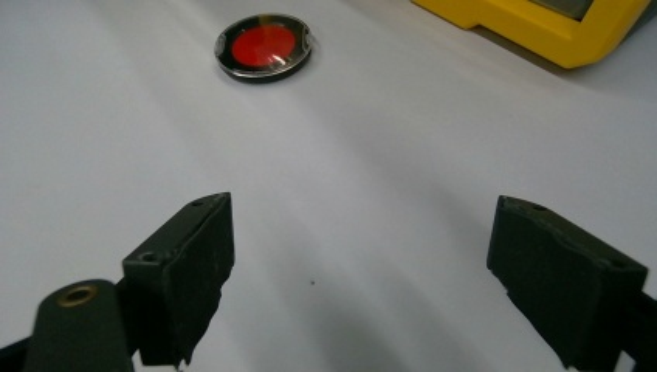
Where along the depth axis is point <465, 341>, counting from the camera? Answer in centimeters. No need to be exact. 12 cm
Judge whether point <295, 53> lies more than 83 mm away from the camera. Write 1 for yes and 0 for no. 1
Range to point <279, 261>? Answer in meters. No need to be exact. 0.14 m
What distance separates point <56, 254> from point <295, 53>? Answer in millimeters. 163 mm
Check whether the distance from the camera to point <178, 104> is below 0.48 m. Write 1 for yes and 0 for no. 1
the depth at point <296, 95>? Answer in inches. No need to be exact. 8 in
